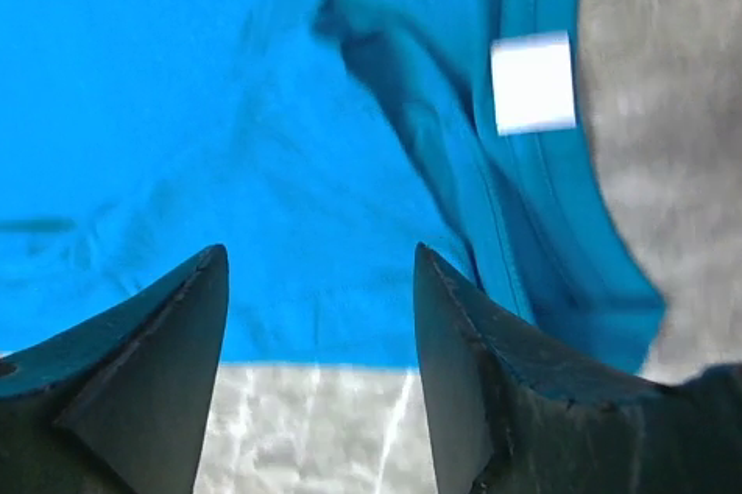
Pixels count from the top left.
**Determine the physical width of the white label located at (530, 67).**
23 mm

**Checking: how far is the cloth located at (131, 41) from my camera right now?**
263 mm

